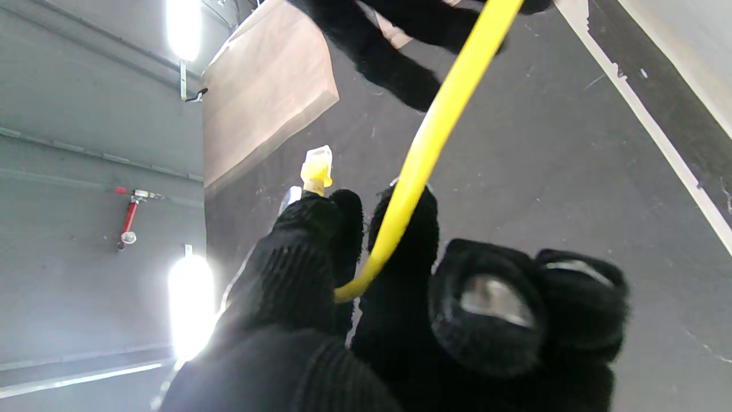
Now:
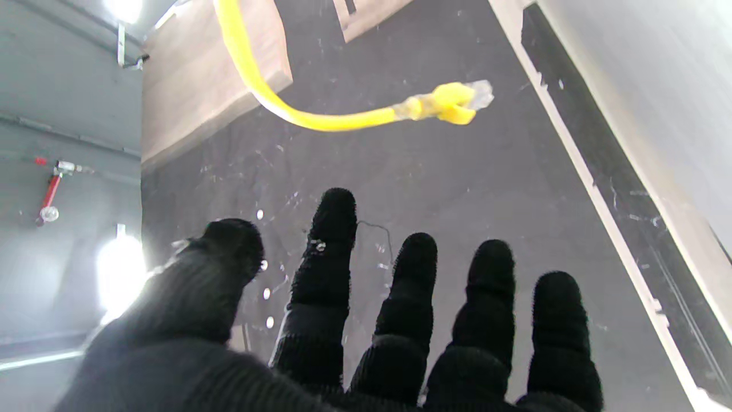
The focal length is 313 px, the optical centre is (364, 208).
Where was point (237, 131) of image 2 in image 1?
[288, 152]
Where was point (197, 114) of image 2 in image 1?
[251, 139]
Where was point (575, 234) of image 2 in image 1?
[678, 245]
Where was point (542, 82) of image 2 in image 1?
[619, 73]
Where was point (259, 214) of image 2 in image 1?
hidden
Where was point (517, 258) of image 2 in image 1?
hidden
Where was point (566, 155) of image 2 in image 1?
[658, 153]
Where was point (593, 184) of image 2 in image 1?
[698, 186]
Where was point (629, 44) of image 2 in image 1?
out of view
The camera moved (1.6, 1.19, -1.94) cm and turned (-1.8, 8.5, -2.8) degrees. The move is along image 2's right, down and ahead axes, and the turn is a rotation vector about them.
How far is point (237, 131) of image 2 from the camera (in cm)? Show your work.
Same point in image 1: (288, 152)
Lens distortion: small
Without the rotation = (288, 152) rotated by (1.8, -8.5, 2.8) degrees = (239, 134)
Shift in y = 134 - 131 = 3 px, too small to triangulate
Depth: about 79.6 cm
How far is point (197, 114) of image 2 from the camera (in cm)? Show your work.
Same point in image 1: (251, 139)
Lens distortion: small
Without the rotation = (251, 139) rotated by (1.8, -8.5, 2.8) degrees = (198, 116)
Shift in y = 116 - 114 = 2 px, too small to triangulate
Depth: about 89.2 cm
